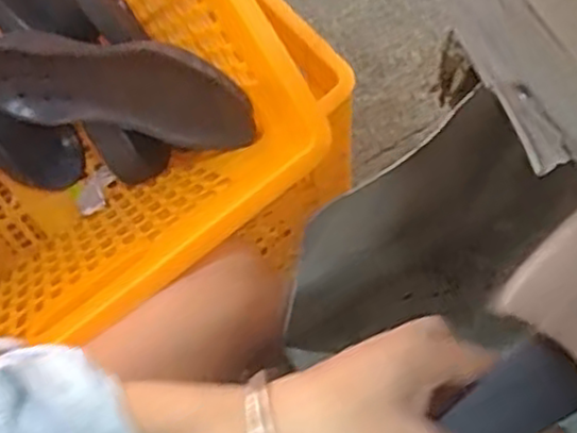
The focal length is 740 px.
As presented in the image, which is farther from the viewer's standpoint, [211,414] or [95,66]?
[95,66]

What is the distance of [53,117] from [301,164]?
0.325 meters

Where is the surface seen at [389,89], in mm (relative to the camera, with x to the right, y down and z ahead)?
(160, -200, 1171)

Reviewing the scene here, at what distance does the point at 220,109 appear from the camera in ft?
2.306

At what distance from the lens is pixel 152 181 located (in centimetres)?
84.9

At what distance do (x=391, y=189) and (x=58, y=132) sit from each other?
50.7cm

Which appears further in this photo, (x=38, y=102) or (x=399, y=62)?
(x=399, y=62)

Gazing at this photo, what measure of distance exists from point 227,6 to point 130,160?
0.279 metres

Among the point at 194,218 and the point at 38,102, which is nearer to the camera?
the point at 194,218

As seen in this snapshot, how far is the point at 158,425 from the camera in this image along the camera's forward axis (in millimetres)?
281

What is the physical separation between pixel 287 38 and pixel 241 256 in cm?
23.9

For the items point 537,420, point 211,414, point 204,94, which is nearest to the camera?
point 211,414

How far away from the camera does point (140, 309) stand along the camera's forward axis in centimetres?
56.8

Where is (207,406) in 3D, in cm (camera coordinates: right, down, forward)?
(-3.0, 7.1, 28.0)

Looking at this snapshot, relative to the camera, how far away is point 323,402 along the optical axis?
281mm

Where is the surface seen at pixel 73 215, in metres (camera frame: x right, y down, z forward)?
(-0.259, -0.001, 0.910)

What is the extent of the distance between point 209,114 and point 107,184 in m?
0.253

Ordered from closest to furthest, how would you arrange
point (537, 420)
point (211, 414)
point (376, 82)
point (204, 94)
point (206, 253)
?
1. point (211, 414)
2. point (537, 420)
3. point (206, 253)
4. point (204, 94)
5. point (376, 82)

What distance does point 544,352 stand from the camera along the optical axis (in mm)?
319

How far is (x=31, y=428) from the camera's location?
28.5cm

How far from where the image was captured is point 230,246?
590 millimetres

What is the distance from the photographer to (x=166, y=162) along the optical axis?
84.9 centimetres

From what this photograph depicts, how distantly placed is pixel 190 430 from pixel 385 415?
0.073m
